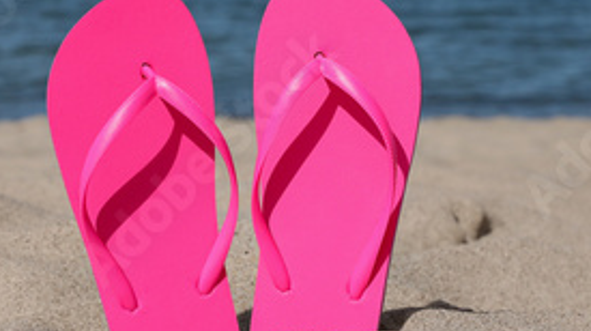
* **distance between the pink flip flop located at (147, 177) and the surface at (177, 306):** 79 mm.
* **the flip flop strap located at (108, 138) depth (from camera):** 823 mm.
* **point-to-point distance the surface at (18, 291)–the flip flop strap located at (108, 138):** 133 mm.
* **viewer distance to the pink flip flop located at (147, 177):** 867 mm.
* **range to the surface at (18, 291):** 898 mm.
